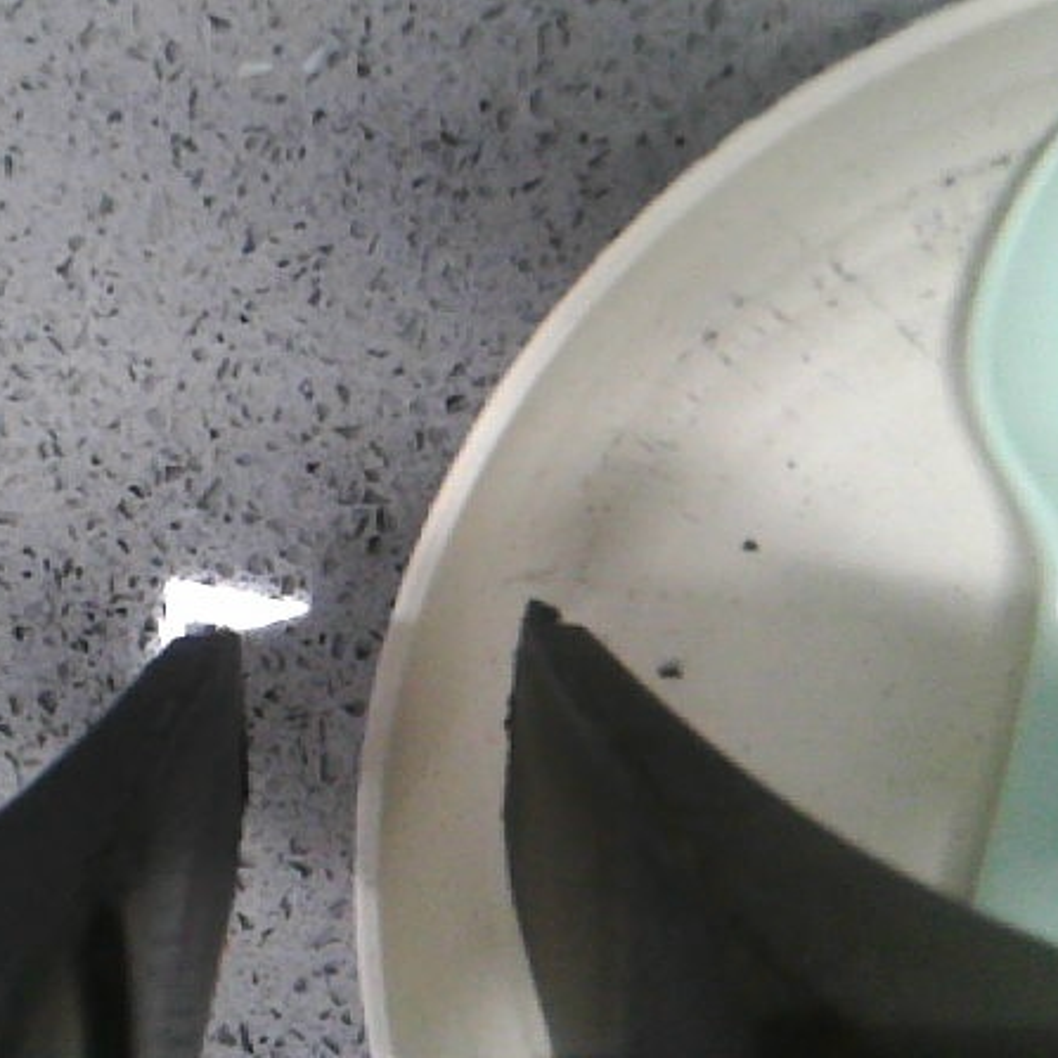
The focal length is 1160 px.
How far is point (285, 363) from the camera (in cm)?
15.6
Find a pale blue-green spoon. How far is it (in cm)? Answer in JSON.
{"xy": [1044, 323], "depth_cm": 13.1}
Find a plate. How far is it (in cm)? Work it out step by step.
Position in the image: (725, 460)
Edges: (457, 457), (1027, 549)
Apparent size = sqrt((1027 - 457)^2 + (549 - 457)^2) = 577 px
True size ≈ 7.0 cm
Depth = focal length * true size / apparent size = 1160 * 7.0 / 577 = 14.1 cm
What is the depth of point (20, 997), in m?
0.061
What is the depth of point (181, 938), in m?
0.093
